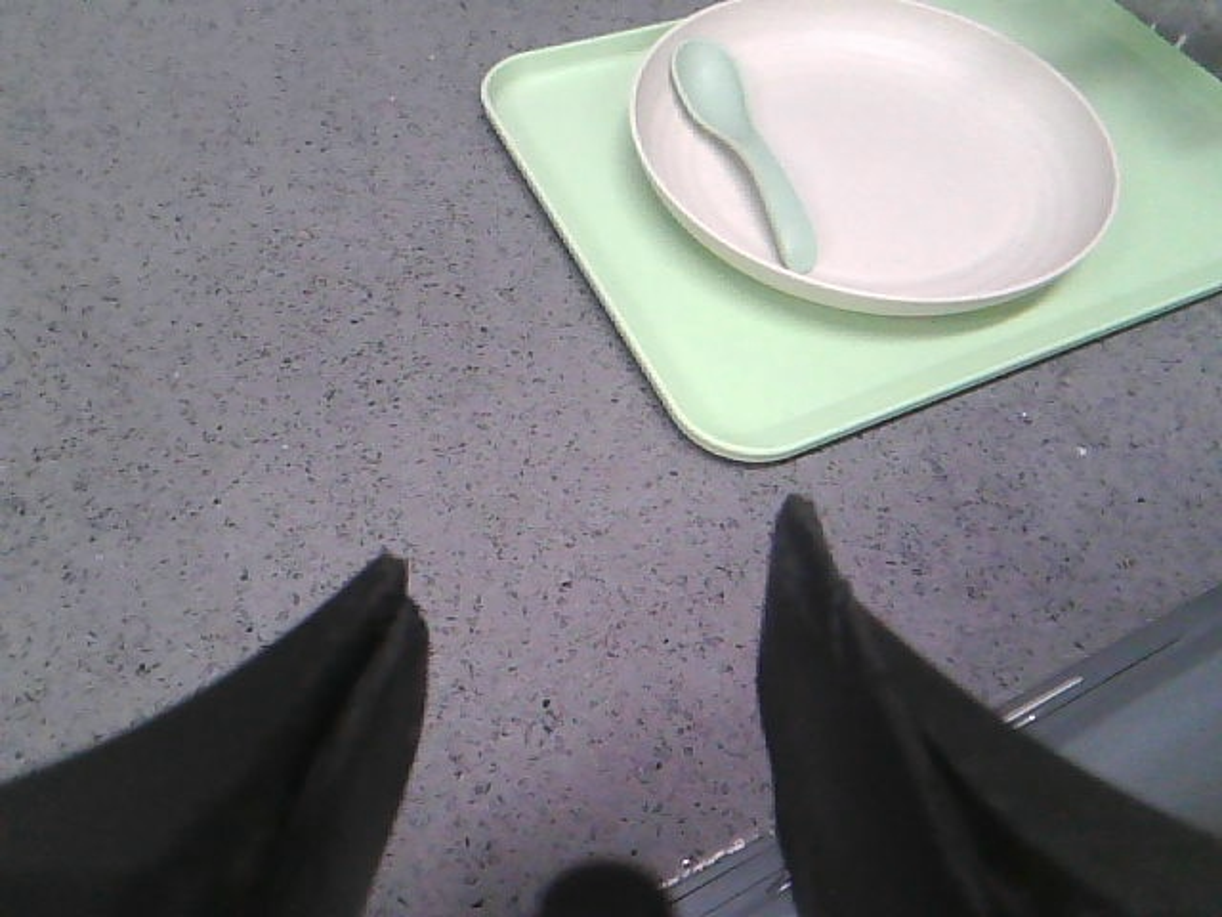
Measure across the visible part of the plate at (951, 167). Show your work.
Physical size ≈ 22.0 cm
Opposite edges: (640, 157), (1116, 157)
Apparent size = 1116 − 640 = 476 px
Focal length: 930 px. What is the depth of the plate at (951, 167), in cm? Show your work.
Depth = focal length × physical size ÷ apparent size = 930 × 22.0 ÷ 476 = 43.0 cm
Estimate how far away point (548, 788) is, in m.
0.282
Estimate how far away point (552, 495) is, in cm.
34.3
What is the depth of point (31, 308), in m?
0.380
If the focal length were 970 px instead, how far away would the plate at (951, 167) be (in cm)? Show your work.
Depth = focal length × physical size ÷ apparent size = 970 × 22.0 ÷ 476 = 44.8 cm
